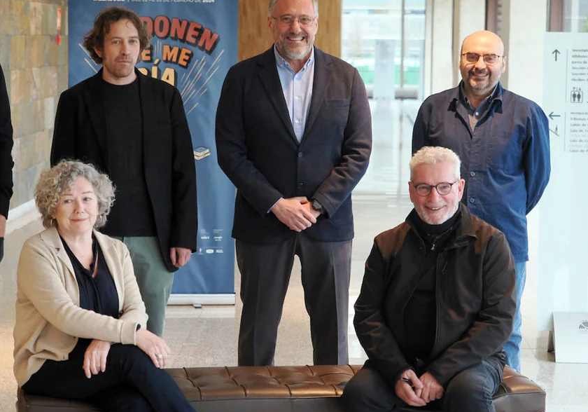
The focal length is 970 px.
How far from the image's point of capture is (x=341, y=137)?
392cm

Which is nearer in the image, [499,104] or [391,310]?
[391,310]

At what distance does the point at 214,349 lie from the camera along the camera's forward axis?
5509 mm

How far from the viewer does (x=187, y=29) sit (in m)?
6.04

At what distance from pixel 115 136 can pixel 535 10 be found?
8.38 m

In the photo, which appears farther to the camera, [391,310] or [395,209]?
[395,209]

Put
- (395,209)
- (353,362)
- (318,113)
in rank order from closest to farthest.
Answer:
(318,113)
(353,362)
(395,209)

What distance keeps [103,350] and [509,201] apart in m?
1.88

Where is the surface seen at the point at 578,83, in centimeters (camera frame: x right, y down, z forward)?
(161, -69, 554)

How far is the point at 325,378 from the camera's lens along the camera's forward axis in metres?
3.54

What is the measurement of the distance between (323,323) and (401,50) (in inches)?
1279

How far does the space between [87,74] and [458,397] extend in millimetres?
3549

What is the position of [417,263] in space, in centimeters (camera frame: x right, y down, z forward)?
(43, 20, 336)

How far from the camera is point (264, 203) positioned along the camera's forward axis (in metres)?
3.79

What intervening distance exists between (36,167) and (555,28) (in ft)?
24.2

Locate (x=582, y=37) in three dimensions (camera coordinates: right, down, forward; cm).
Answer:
(163, -95, 553)

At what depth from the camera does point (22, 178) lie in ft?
33.3

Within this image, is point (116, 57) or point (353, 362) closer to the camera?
point (116, 57)

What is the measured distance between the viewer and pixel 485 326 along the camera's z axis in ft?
10.9

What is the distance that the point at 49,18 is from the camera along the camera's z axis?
437 inches

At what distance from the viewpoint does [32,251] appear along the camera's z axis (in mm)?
3185

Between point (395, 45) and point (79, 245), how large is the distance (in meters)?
34.2

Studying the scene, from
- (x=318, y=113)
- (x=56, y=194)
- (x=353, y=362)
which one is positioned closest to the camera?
(x=56, y=194)
